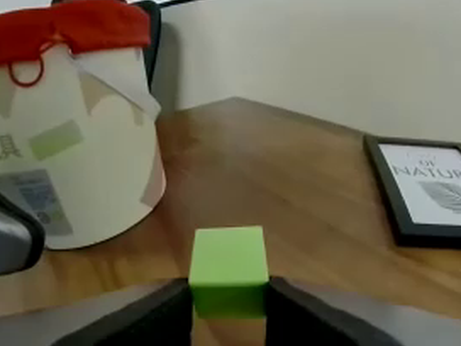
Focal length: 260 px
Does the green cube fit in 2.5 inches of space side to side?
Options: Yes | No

Yes

